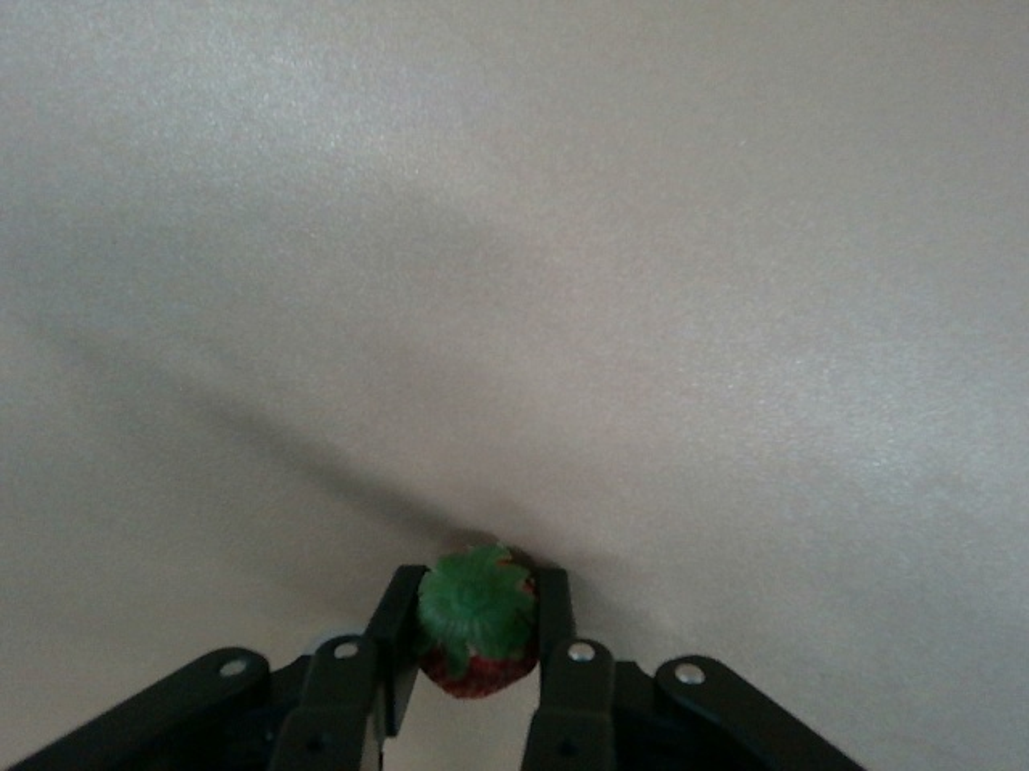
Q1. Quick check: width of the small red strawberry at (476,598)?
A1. 2.5 cm

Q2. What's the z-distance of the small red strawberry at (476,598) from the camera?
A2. 13.5 cm

